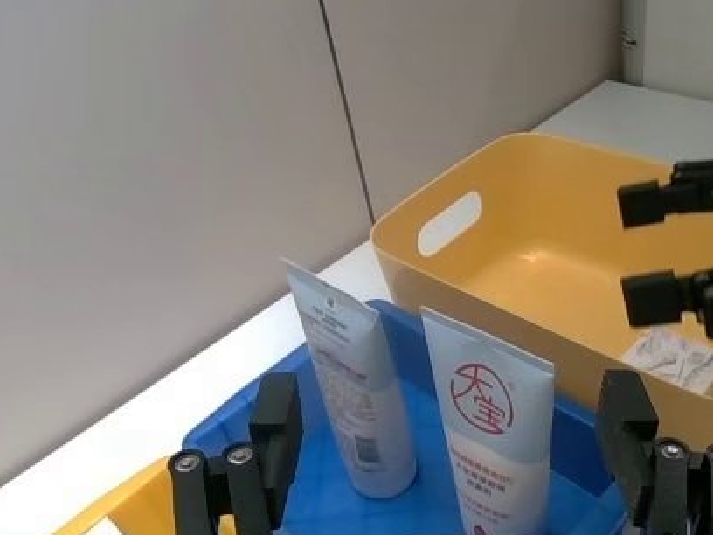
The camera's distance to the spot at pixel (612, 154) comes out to 54.7 centimeters.
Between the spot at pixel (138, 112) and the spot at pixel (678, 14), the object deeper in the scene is the spot at pixel (678, 14).
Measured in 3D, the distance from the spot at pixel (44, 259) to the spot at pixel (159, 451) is 16.3 centimeters.
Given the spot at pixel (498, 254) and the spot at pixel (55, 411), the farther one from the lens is the spot at pixel (498, 254).
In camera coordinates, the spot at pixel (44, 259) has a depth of 48.2 centimeters.
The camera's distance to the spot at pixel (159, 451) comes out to 52.7 centimeters.
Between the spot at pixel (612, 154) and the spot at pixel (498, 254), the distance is 14.5 centimeters.
